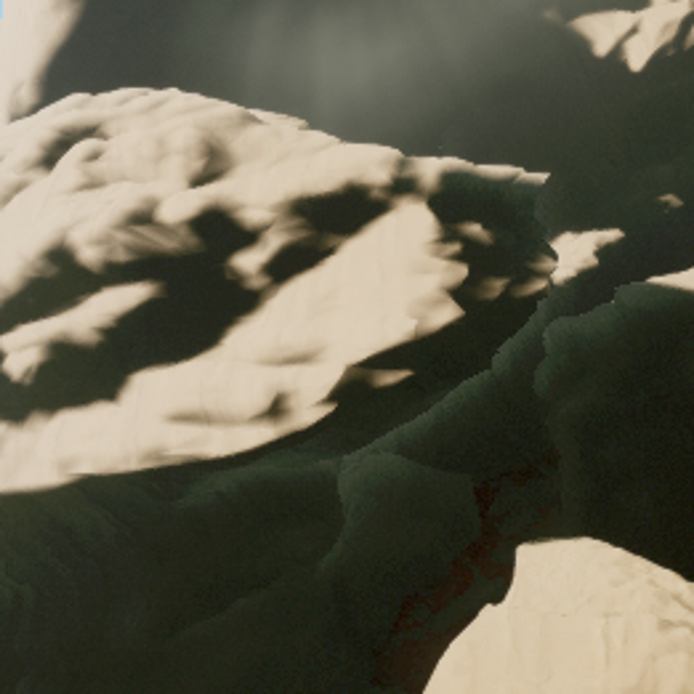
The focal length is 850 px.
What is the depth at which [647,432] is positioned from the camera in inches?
1232

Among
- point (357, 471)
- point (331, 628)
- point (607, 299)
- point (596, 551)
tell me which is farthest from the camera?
point (607, 299)

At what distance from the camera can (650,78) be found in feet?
200

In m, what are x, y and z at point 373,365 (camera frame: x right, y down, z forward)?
(0.91, 0.51, 23.81)

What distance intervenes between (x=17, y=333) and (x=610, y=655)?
22.6m

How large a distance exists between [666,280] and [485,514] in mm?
18779

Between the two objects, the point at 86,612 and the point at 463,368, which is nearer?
the point at 463,368

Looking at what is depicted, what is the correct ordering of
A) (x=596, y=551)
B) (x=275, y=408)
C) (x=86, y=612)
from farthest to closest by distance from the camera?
(x=86, y=612), (x=275, y=408), (x=596, y=551)

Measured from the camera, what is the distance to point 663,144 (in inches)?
2372

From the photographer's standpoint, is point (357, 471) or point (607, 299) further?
point (607, 299)

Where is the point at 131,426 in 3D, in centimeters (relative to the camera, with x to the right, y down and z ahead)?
(-592, 230, 2645)

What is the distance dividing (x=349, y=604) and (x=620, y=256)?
3243 cm

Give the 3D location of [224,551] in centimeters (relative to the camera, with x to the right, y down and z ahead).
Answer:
(-368, 669, 2928)

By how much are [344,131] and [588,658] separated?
215ft

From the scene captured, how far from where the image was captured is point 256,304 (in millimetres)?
28179

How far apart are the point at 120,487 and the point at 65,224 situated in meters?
9.52

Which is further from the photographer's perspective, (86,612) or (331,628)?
(331,628)

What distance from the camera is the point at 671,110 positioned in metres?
61.8

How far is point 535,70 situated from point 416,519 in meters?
41.8

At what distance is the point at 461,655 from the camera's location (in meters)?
15.9

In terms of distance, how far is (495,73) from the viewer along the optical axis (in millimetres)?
68257

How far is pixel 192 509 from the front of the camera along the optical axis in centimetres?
3005

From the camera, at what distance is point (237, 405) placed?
24.4 meters
